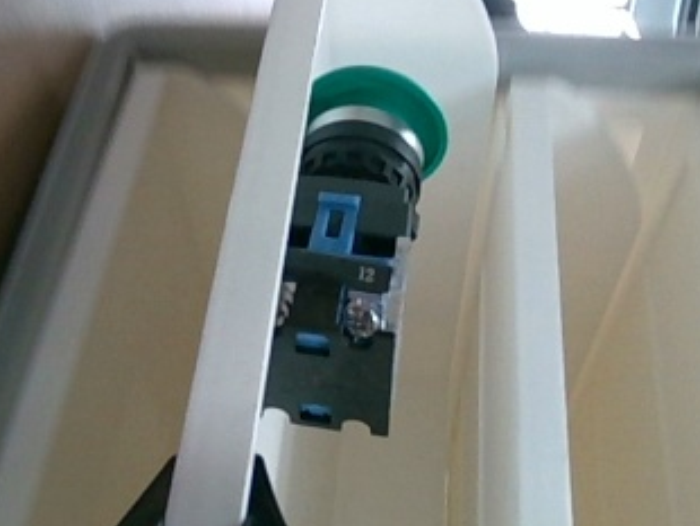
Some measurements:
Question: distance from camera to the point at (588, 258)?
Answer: Measured from the camera, the point at (588, 258) is 32.9 cm away.

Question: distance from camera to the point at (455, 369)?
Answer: Measured from the camera, the point at (455, 369) is 32.6 cm away.

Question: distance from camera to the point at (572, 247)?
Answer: Measured from the camera, the point at (572, 247) is 32.4 cm away.

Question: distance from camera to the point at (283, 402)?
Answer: Measured from the camera, the point at (283, 402) is 17.6 cm away.

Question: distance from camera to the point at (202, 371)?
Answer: Measured from the camera, the point at (202, 371) is 14.8 cm away.

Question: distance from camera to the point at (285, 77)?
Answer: Measured from the camera, the point at (285, 77) is 18.2 cm away.

